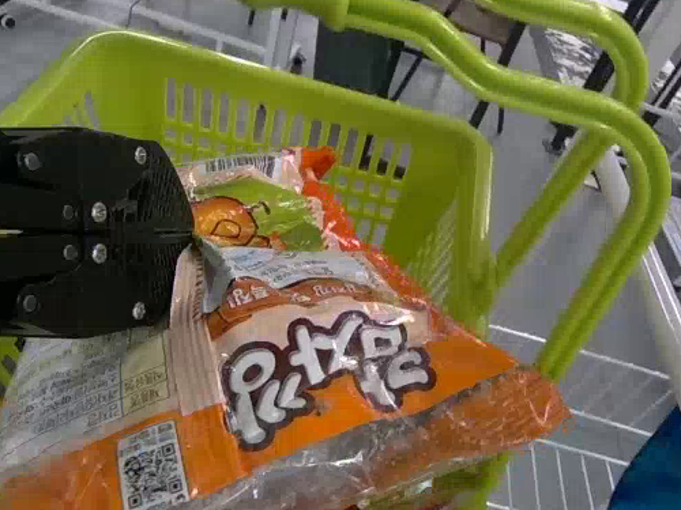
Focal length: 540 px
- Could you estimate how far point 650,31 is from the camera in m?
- Roughly 0.245 m.
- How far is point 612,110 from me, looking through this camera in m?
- Around 0.119 m.
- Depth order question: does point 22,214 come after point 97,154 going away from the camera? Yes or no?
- No
